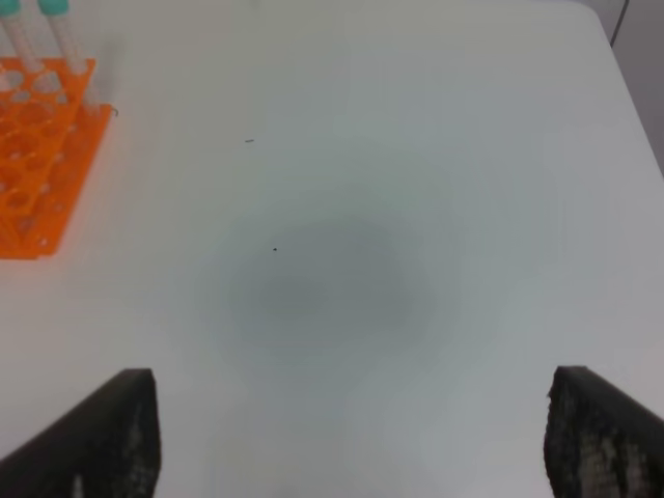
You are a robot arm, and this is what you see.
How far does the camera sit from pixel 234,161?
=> 0.531 metres
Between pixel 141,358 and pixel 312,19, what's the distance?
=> 0.415 metres
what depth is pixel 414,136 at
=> 0.555 metres
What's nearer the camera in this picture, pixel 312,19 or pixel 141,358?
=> Pixel 141,358
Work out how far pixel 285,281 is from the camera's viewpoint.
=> 0.453 metres
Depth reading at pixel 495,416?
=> 0.390 metres
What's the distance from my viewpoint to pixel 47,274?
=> 0.454 metres
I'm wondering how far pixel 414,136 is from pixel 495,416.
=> 0.263 metres
